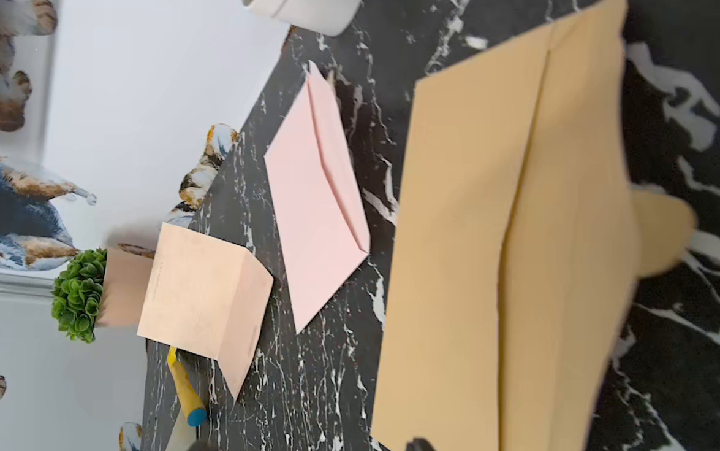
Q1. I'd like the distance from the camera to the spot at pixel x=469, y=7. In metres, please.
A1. 0.262 metres or so.

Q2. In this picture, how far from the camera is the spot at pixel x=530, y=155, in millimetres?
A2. 211 millimetres.

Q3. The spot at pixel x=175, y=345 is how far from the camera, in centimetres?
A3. I'd estimate 49.4 centimetres.

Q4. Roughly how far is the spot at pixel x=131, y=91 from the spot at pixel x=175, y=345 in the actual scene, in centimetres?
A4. Close to 32.2 centimetres.

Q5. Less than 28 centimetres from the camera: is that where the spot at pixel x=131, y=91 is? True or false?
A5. false

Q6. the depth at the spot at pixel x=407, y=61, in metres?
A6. Estimated at 0.302 metres.

